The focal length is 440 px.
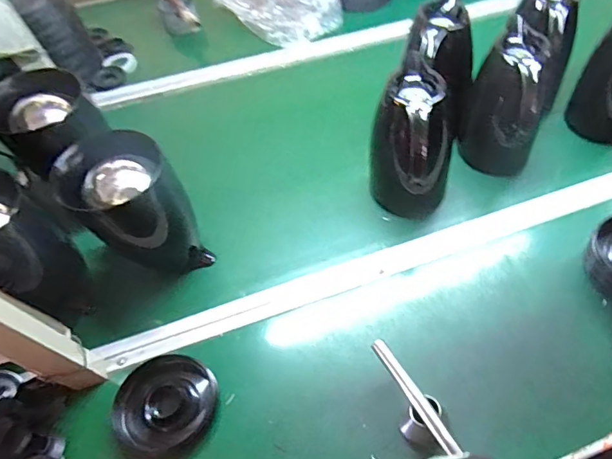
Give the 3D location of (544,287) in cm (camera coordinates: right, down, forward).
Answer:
(35.6, 8.6, 60.0)

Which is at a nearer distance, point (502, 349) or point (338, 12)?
point (502, 349)

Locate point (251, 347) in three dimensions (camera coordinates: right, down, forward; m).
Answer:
(-0.073, 0.170, 0.630)

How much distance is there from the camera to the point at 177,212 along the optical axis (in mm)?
668

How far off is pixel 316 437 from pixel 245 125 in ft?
1.985

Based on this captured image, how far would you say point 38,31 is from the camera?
0.913m

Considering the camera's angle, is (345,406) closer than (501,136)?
Yes

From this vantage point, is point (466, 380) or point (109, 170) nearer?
point (466, 380)

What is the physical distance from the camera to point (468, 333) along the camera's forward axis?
1.931ft

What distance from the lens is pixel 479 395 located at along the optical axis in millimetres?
534

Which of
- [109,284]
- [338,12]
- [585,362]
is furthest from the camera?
[338,12]

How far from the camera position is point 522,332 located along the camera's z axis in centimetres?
57.3

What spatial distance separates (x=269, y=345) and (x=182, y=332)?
0.124m

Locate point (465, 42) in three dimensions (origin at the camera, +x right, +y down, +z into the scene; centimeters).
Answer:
(25.8, -29.2, 71.3)

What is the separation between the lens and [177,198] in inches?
25.89

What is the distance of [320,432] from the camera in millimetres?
540

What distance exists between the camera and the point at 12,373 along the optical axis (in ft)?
2.077

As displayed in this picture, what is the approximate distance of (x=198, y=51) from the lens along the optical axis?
114.2cm

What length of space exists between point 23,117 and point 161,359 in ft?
1.245

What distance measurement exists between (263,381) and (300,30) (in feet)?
2.405

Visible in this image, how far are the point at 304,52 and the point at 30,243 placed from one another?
627mm

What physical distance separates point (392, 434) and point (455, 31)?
0.597 m

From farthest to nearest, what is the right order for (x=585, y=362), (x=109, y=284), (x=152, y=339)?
(x=109, y=284)
(x=152, y=339)
(x=585, y=362)
